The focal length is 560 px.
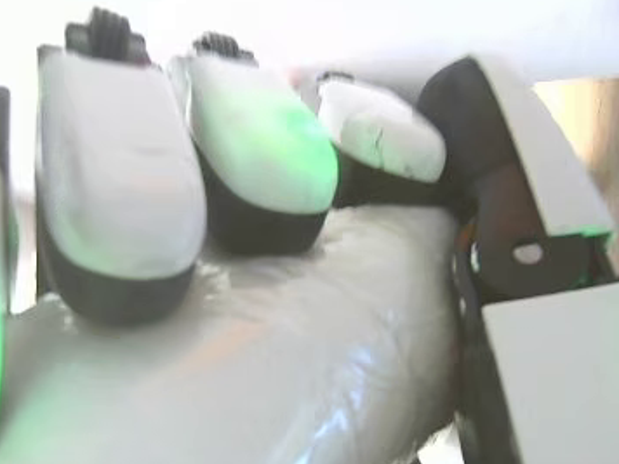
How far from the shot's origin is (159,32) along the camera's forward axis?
0.746ft

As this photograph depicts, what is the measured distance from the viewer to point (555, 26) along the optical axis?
21.2 centimetres

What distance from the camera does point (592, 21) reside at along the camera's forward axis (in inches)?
8.14

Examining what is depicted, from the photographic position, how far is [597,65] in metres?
0.236

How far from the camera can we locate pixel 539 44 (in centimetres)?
22.4

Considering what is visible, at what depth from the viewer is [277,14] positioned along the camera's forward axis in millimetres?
214

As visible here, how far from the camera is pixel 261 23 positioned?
21.9cm

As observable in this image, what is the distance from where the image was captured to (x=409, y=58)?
0.239 meters

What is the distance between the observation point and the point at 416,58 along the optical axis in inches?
9.39
